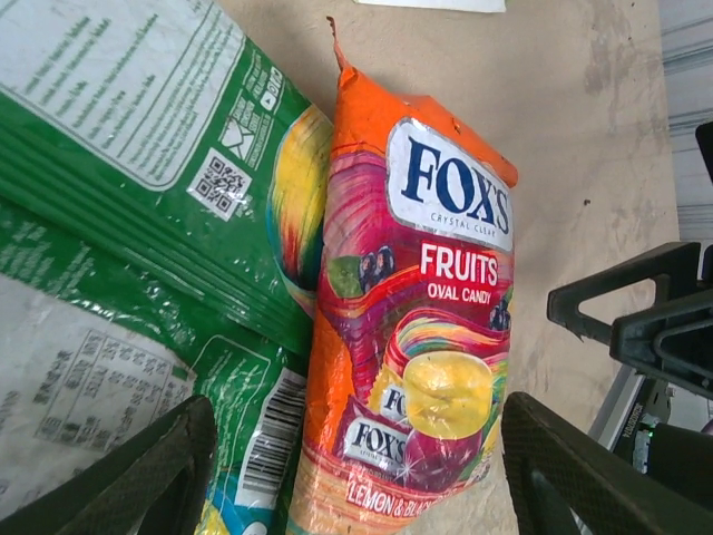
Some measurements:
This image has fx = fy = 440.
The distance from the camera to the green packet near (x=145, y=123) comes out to 3.3 inches.
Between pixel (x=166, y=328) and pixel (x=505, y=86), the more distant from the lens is pixel (x=505, y=86).
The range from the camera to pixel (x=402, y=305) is 5.4 inches.
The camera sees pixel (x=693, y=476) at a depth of 13.5 inches.
